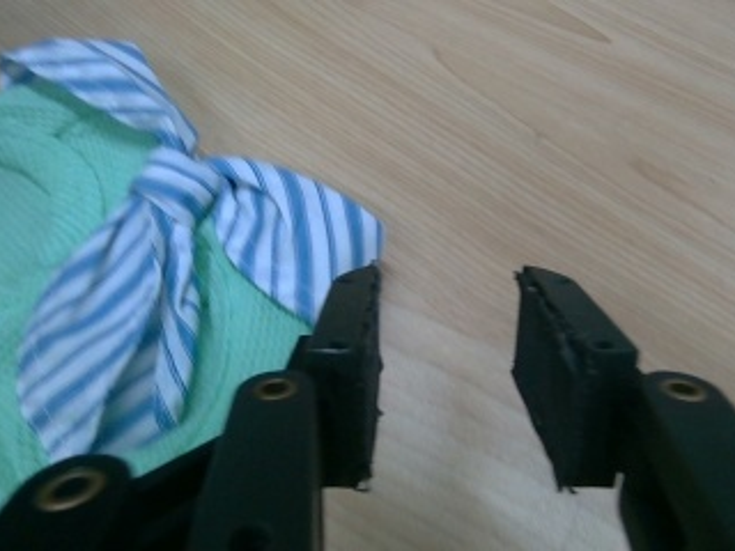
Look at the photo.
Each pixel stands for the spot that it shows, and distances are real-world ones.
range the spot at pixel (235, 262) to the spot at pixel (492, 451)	9.0 centimeters
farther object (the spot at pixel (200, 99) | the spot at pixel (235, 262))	the spot at pixel (200, 99)
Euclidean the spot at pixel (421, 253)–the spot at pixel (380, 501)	7.6 centimeters
